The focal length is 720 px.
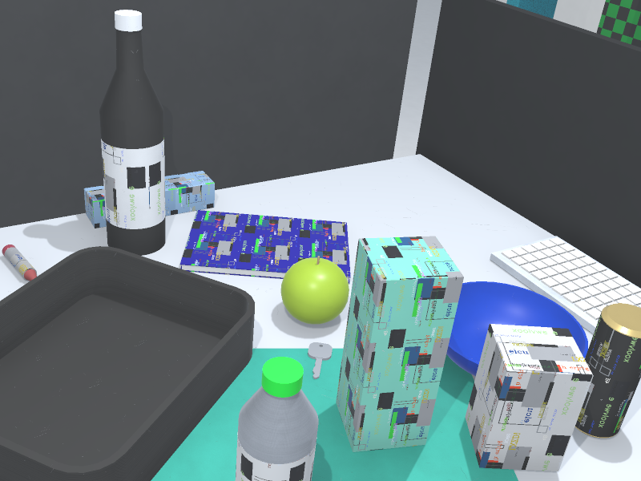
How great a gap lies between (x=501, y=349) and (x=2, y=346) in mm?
493

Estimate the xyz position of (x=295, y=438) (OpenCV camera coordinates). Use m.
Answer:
(-0.018, 0.145, 0.528)

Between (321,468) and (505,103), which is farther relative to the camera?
(505,103)

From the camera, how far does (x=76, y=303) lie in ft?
2.726

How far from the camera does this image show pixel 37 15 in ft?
3.146

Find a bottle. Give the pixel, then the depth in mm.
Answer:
(277, 427), 525 mm

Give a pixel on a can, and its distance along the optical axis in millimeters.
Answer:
[612, 370], 683 millimeters

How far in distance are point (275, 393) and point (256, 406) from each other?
0.075ft

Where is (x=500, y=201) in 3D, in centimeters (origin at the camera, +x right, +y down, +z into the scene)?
(29.4, -6.4, 118.1)

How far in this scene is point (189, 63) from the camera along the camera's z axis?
3.634 ft

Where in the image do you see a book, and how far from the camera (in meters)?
[261,244], 0.975 meters

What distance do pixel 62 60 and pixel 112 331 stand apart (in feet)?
1.407

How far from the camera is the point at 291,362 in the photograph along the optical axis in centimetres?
53.5

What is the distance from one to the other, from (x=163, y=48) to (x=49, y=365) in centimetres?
53.4

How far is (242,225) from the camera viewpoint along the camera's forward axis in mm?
1014

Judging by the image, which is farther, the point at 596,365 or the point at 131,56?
the point at 131,56

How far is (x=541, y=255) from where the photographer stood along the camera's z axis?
1007 mm

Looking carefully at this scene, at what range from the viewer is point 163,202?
93.8 centimetres

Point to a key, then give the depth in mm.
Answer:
(319, 355), 790 mm

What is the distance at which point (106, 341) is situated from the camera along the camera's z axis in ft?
2.552

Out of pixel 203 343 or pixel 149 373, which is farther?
pixel 203 343
